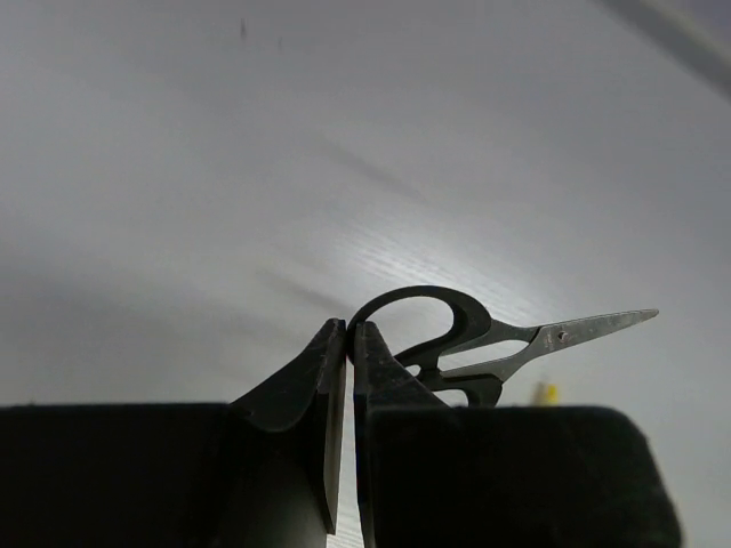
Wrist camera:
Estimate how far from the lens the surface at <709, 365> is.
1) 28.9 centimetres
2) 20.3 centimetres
1) 28.9 centimetres
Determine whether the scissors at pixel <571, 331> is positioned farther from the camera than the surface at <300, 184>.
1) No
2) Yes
1) No
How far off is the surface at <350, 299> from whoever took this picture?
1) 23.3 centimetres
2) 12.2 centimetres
1) 23.3 centimetres
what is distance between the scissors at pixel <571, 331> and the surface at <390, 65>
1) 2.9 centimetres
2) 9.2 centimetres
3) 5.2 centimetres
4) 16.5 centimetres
4) 16.5 centimetres
